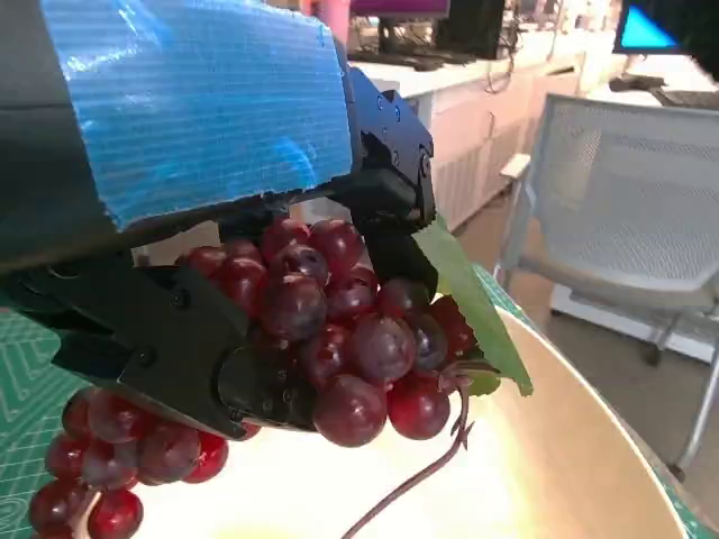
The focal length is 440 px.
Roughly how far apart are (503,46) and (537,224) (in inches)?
46.23

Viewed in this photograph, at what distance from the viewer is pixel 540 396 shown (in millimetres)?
247

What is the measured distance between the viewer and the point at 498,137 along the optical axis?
2.24 metres

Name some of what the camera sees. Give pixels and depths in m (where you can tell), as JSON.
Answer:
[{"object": "plate", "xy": [562, 449], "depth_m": 0.229}, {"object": "grapes", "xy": [354, 348]}, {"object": "leaf", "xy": [466, 298]}, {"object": "grey chair", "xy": [629, 213], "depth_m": 0.900}]

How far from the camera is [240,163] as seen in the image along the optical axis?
0.215 ft

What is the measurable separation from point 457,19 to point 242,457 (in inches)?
77.42

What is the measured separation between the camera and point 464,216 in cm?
226.9

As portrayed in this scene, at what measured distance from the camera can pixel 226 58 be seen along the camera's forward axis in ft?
0.20

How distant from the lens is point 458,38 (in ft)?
5.94

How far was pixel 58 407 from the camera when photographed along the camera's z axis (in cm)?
27.1

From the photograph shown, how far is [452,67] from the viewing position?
1.61 metres

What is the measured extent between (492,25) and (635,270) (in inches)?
49.10

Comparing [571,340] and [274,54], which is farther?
[571,340]

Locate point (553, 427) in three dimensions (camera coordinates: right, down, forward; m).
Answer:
(0.106, 0.084, 0.237)

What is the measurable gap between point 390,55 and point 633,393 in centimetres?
145.8

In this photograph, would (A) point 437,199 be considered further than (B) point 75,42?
Yes

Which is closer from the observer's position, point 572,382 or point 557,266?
point 572,382

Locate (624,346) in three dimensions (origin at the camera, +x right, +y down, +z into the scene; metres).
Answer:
(0.939, 0.262, 1.542)
